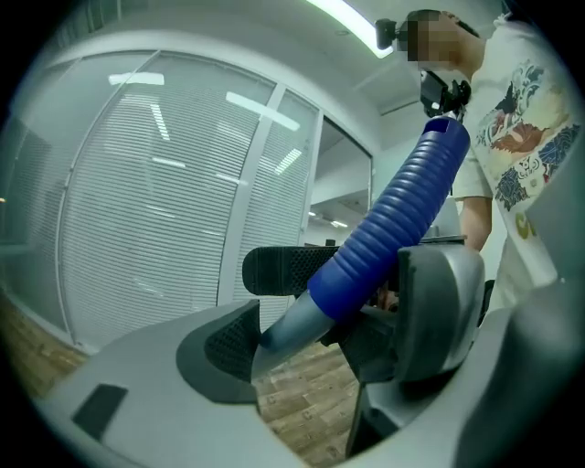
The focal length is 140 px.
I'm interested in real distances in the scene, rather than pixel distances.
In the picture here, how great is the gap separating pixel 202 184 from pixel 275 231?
55.0cm

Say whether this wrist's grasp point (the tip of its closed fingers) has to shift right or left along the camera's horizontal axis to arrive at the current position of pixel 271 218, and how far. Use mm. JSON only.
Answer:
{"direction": "left", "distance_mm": 179}

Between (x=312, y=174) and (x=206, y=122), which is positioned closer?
(x=206, y=122)

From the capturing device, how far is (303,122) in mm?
1038

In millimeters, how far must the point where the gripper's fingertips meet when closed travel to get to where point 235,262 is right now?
787

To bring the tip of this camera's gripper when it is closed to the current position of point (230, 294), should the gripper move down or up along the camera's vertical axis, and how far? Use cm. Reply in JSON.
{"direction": "down", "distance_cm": 32.2}

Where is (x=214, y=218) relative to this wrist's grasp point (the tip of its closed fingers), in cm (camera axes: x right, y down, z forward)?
(-49.3, -14.9, 62.2)

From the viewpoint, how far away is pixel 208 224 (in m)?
0.72

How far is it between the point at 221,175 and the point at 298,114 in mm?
900

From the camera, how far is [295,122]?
0.99 m

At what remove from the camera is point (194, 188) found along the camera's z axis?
26.23 inches

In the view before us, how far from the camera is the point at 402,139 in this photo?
1599 millimetres

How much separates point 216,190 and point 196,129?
448 millimetres

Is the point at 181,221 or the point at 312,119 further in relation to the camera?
the point at 312,119

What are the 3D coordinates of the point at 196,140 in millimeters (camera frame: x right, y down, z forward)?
(-627, -585, 641)

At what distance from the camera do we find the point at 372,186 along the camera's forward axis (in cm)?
159.9

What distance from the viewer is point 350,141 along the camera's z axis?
1454 mm

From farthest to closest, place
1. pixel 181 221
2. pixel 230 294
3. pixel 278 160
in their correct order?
pixel 278 160 → pixel 230 294 → pixel 181 221

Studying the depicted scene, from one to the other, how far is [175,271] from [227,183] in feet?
1.98

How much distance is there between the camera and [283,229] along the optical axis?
3.159 feet

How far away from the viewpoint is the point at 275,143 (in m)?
0.91

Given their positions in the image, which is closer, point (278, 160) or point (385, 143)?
point (278, 160)

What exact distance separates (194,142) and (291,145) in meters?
0.69

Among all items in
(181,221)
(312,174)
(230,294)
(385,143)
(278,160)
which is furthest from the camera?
(385,143)

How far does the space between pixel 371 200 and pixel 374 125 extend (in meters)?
1.39

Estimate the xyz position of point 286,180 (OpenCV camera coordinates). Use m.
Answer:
(-0.078, -0.396, 0.969)

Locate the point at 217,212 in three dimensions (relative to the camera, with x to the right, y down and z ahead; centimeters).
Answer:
(-47.1, -12.9, 73.8)
